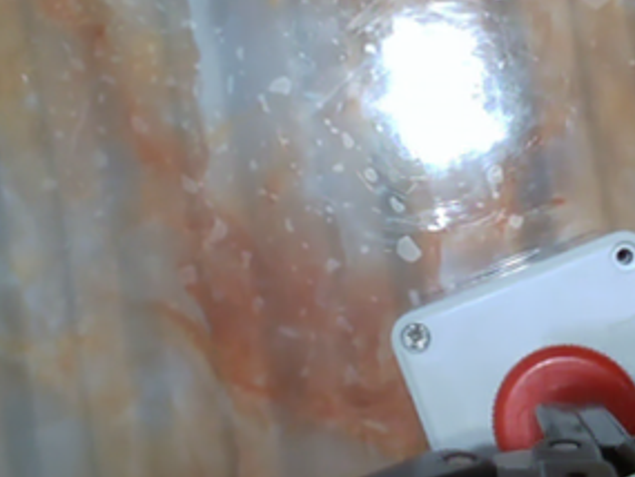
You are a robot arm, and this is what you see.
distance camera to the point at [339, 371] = 33.6 centimeters
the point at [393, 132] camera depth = 33.2 centimeters
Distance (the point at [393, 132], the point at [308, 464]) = 11.3 centimeters
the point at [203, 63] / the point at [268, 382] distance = 10.9 centimeters
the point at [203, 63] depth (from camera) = 34.2 centimeters
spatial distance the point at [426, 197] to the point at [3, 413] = 16.0 centimeters
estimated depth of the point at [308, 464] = 33.7 centimeters
